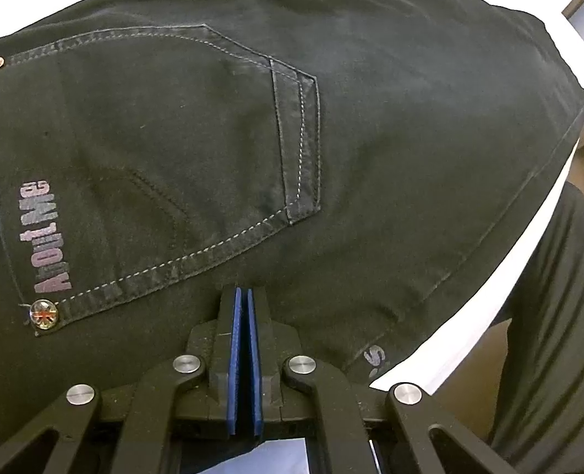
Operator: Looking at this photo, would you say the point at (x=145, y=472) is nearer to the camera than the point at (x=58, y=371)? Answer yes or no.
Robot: yes
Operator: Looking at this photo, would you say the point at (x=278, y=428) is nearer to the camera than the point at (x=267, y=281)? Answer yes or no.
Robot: yes
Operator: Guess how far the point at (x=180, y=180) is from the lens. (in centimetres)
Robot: 12.0 centimetres from the camera.
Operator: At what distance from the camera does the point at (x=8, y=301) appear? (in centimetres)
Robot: Roughly 8.6 centimetres.
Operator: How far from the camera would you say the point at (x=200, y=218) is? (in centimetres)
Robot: It's 12.0 centimetres away.
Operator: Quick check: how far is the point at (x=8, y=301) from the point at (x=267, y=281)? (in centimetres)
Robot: Straight line: 9.5 centimetres.
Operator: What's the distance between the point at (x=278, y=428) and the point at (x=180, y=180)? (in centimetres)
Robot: ~9.1 centimetres
